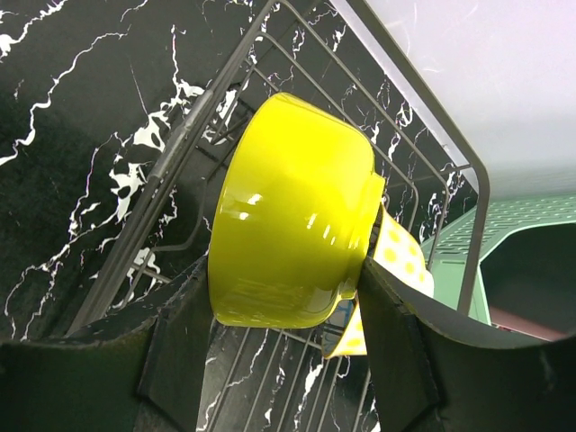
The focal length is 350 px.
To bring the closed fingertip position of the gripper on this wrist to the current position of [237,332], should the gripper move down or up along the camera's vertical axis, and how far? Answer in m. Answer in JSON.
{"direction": "down", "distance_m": 0.070}

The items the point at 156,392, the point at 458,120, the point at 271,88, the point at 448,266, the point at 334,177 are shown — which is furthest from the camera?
the point at 458,120

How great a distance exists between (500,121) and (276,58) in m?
0.289

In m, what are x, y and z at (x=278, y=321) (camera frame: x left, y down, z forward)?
(0.005, 0.039, 0.136)

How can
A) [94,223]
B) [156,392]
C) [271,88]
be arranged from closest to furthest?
[156,392] → [94,223] → [271,88]

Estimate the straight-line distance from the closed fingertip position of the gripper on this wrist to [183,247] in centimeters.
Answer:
13.0

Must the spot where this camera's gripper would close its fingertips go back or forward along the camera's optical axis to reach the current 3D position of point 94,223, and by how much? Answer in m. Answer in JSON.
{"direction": "forward", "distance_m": 0.070}

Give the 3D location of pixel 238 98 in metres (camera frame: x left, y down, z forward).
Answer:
(0.043, -0.100, 0.290)

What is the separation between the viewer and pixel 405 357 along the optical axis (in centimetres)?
9.1

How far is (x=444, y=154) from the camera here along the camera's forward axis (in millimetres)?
497

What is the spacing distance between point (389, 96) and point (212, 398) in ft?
1.209

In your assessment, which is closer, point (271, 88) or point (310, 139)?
point (310, 139)

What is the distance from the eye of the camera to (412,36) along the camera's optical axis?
36.9 cm

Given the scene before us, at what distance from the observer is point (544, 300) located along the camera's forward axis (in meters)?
0.369

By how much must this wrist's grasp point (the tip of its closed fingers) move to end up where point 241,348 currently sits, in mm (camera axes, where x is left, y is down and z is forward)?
(38, 83, 130)

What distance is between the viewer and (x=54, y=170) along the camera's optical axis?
0.207 metres

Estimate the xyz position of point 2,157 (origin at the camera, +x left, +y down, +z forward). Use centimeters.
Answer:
(16.0, -3.4, 19.2)

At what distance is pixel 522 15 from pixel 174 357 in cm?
39.3

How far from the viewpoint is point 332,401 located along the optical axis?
34.0 centimetres

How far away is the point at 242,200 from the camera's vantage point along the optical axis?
0.118 m

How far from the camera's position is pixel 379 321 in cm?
11.7

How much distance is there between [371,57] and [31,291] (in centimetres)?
38.9

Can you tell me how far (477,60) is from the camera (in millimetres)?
366

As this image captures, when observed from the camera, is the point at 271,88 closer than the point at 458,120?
Yes

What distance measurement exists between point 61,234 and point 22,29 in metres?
0.120

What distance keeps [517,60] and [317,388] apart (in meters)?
0.378
